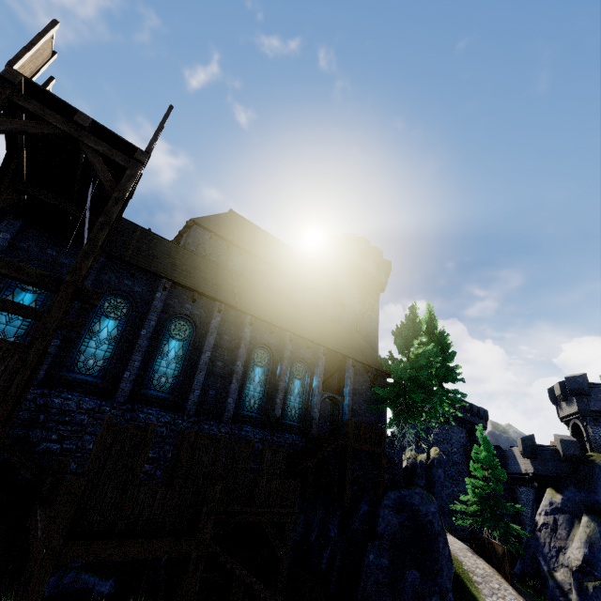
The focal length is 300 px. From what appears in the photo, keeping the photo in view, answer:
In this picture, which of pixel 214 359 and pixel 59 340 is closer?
pixel 59 340

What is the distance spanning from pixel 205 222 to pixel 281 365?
37.3ft

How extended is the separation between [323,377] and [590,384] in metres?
27.6

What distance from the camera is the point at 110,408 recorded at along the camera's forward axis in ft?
39.9

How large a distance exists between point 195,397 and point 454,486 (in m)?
41.5

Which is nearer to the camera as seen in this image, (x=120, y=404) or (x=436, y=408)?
(x=120, y=404)

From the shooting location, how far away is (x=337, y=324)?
27.6 metres

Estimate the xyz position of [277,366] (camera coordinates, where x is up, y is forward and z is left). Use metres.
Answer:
(-4.06, 18.44, 1.41)

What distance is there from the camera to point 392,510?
1611 centimetres

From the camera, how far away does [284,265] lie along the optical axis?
25.3 meters

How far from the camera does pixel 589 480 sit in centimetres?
2494

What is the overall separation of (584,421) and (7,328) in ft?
141

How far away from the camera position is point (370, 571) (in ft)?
50.2

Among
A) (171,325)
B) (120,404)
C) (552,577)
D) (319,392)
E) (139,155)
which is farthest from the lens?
(552,577)

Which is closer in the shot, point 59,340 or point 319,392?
point 59,340

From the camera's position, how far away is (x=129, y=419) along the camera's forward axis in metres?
12.4

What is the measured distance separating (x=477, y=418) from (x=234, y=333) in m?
47.5

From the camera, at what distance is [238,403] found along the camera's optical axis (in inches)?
634

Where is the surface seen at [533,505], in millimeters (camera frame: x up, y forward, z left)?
(-19353, 28344, -22011)

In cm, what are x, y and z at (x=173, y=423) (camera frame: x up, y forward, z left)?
(-550, 1339, 567)

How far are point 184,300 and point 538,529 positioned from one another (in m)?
33.7

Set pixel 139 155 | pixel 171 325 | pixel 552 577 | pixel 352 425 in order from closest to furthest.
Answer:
pixel 139 155, pixel 171 325, pixel 352 425, pixel 552 577

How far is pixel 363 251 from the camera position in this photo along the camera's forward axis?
32062mm
